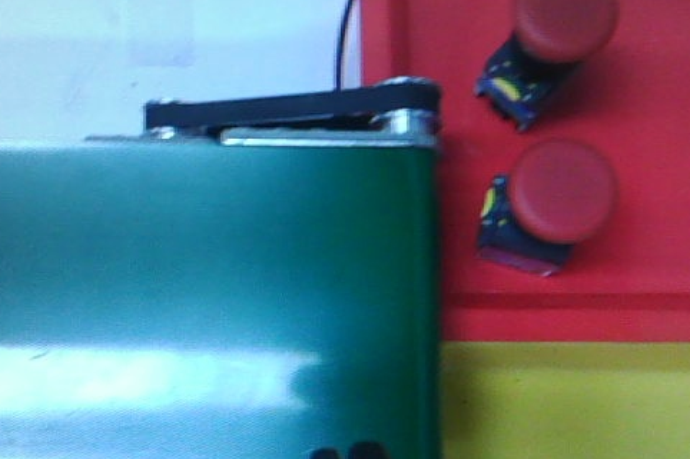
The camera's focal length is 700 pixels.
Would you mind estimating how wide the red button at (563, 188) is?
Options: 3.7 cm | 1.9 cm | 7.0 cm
3.7 cm
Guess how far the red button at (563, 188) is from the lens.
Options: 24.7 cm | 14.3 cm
24.7 cm
